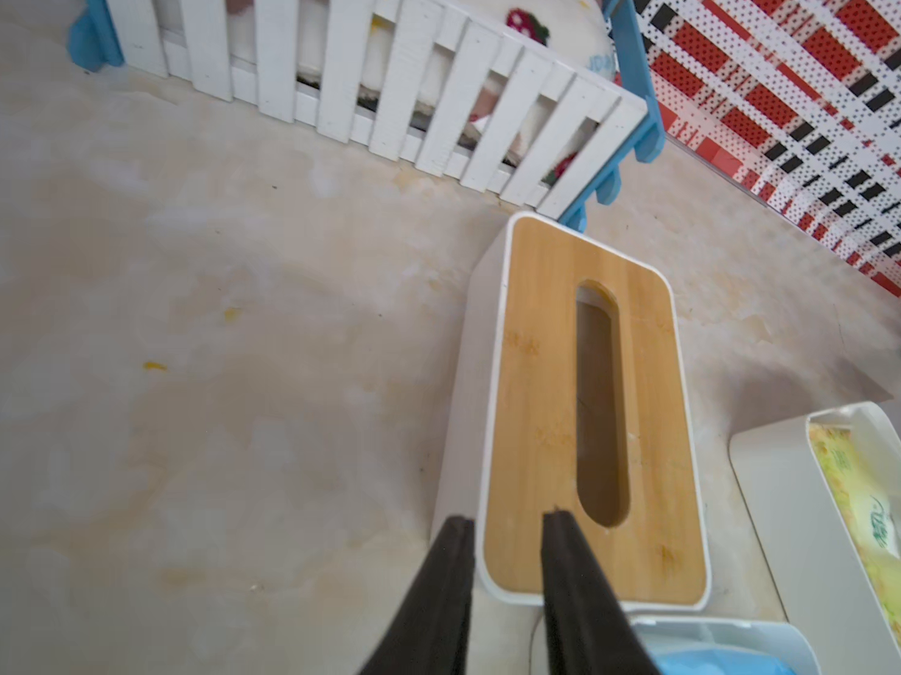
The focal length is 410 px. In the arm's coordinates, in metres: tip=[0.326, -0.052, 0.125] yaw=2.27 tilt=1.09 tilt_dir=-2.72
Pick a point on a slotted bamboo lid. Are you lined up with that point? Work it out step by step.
Slotted bamboo lid: pixel (540, 388)
Where the gripper would land if it went straight down: (384, 555)
Offset right in the image ≈ 0.048 m
Offset up in the image ≈ 0.062 m
Image right, in the arm's axes = (cos(yaw), sin(yaw)) = (cos(2.27), sin(2.27)) = (-0.644, 0.765)
Image up, in the arm's axes = (-sin(yaw), cos(yaw)) = (-0.765, -0.644)
Move = offset right × image right + offset up × image up = 0.048 × (-0.644, 0.765) + 0.062 × (-0.765, -0.644) = (-0.078, -0.003) m
New position = tip + move = (0.326, -0.052) + (-0.078, -0.003) = (0.248, -0.055) m
Length of the move = √((-0.078)² + (-0.003)²) = 0.078 m
Lined up (within 0.02 m)? 0.078 ≥ 0.02, so no
